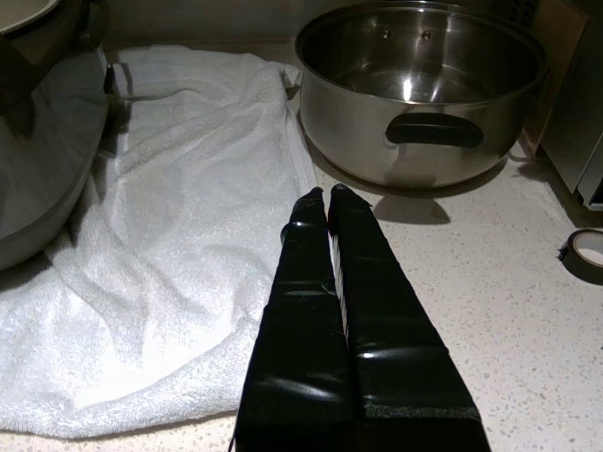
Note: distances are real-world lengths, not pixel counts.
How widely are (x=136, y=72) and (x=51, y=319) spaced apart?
15.71 inches

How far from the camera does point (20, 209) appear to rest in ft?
1.073

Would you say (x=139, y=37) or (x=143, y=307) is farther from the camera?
(x=139, y=37)

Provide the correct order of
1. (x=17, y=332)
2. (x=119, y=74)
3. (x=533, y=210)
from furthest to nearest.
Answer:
1. (x=119, y=74)
2. (x=533, y=210)
3. (x=17, y=332)

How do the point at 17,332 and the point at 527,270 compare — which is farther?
the point at 527,270

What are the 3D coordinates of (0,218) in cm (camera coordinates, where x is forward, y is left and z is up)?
(31.7, 21.5, 0.5)

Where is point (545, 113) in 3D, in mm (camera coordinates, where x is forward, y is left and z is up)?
(482, -260, 120)

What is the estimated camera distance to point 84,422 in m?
0.293

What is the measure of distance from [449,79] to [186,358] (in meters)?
0.450

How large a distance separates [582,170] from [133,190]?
1.441 feet

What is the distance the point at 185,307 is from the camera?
363 mm

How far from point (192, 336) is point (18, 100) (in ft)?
0.681

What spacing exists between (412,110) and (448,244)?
0.130m

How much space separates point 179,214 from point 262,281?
0.131 meters

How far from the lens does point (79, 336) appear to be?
34.2 centimetres

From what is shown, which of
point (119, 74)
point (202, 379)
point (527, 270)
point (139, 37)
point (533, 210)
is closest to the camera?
point (202, 379)

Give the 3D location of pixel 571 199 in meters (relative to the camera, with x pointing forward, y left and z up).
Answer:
(0.468, -0.280, 0.027)

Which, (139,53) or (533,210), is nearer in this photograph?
(533,210)

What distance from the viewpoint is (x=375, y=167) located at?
0.448 metres

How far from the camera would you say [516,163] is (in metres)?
0.507

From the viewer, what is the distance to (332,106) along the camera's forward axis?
42.8 cm

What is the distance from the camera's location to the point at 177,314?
358mm

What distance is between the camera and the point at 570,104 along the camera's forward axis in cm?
44.1
